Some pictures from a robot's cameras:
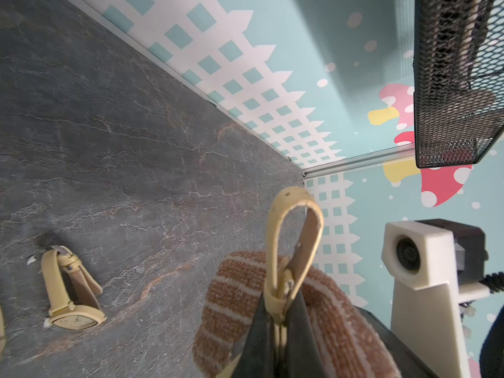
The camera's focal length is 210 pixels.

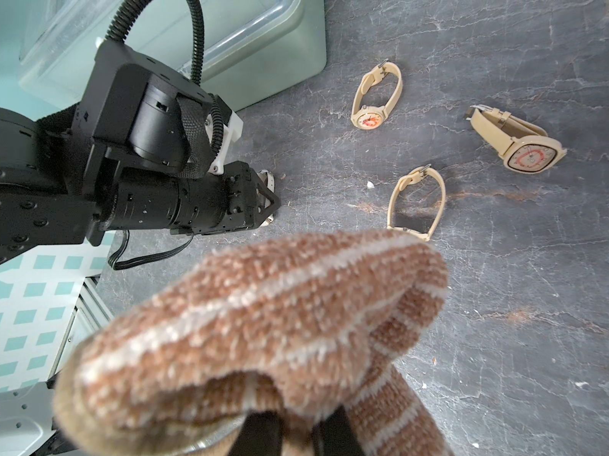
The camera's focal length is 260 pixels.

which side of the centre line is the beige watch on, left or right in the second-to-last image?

left

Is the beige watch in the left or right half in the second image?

right

